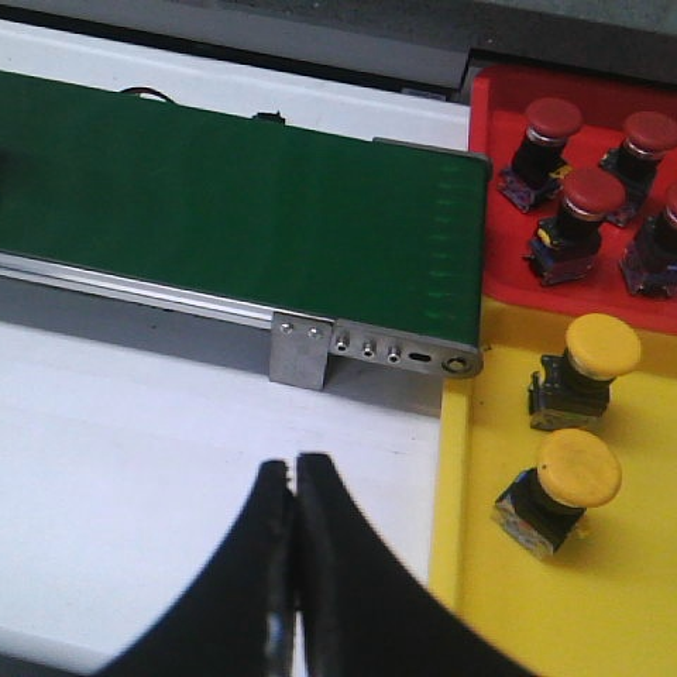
Measured from the fingertips in the gripper frame, the red button at <554, 119> lies 17.2 cm to the right, 3.4 cm up and 38.9 cm forward.
Measured from the fingertips in the gripper frame, the yellow tray at <639, 598> lies 17.6 cm to the right, 18.9 cm down and 19.2 cm forward.
Straight-line range from the fingertips to the yellow button at <580, 473>: 24.3 cm.
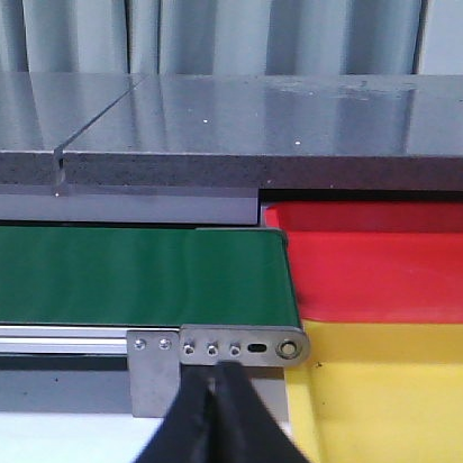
Measured from the fingertips in the gripper frame, the yellow tray at <438, 424> lies 14.3 cm to the right, 15.5 cm down and 20.1 cm forward.
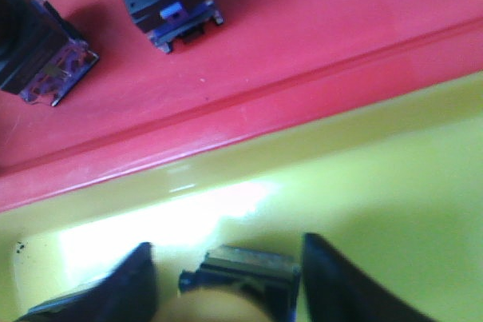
Measured from the fingertips in the gripper frame, the red tray at <306, 49> lies 3.1 cm to the right, 5.6 cm up and 7.6 cm forward.
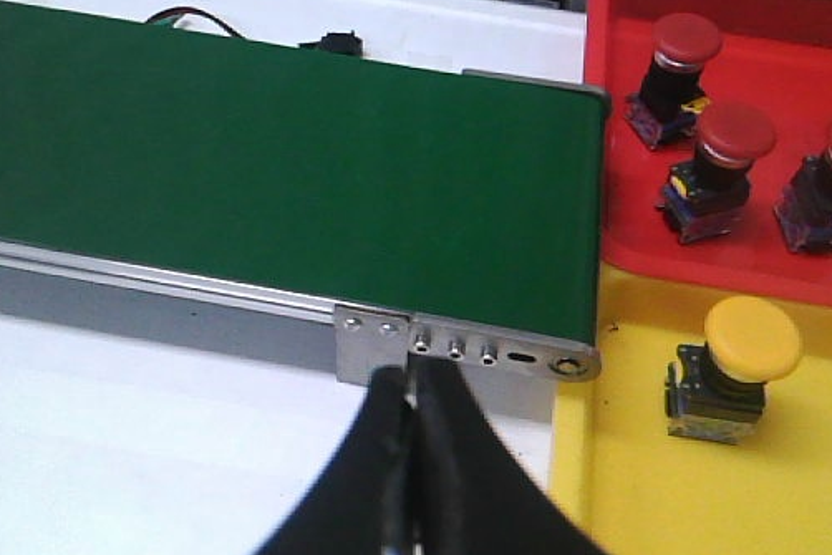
Measured from the fingertips in the gripper frame, the yellow tray at <812, 521> lies 17.5 cm to the right, 18.8 cm down and 19.5 cm forward.
